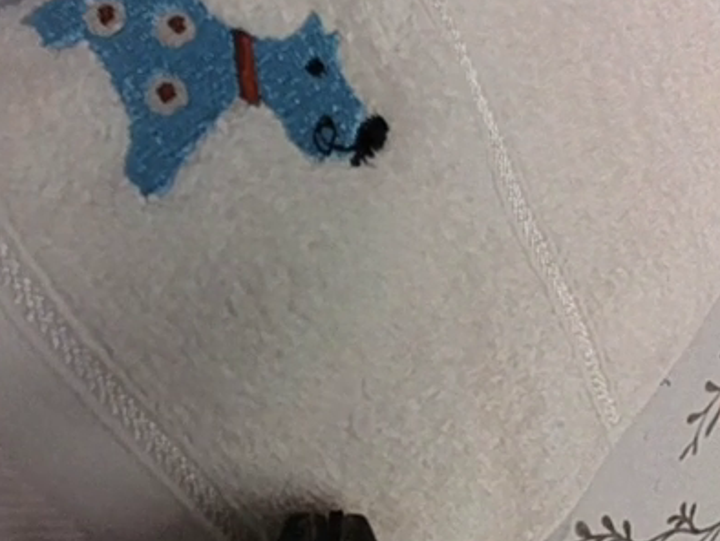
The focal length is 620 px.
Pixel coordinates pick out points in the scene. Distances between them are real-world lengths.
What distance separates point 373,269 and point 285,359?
0.066 feet

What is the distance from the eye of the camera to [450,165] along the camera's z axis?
0.105 meters

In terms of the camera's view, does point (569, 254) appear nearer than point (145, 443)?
No

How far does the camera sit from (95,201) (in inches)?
3.18

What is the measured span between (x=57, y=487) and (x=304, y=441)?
0.039 metres

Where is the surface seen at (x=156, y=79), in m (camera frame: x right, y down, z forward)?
(-0.029, -0.027, 0.082)

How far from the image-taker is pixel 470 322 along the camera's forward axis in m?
0.109

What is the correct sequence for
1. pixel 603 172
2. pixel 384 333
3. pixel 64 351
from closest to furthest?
pixel 64 351, pixel 384 333, pixel 603 172

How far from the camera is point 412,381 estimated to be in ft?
0.344

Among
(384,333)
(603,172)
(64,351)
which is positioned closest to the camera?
(64,351)

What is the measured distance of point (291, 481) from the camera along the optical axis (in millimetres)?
97

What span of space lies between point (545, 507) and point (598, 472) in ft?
0.056

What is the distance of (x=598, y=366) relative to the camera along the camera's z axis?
0.125 metres

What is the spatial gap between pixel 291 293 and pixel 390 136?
1.17 inches

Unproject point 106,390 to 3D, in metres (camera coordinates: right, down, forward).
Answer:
(-0.036, 0.018, 0.084)

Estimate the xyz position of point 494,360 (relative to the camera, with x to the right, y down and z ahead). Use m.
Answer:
(0.025, 0.017, 0.112)

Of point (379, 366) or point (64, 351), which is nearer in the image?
point (64, 351)

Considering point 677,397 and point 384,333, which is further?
point 677,397

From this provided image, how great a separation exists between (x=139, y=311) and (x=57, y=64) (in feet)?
0.122

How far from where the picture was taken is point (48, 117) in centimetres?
7.6

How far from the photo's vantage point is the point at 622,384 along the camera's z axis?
0.426 ft

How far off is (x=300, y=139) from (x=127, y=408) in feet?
0.157

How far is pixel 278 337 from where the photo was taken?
9.5 cm
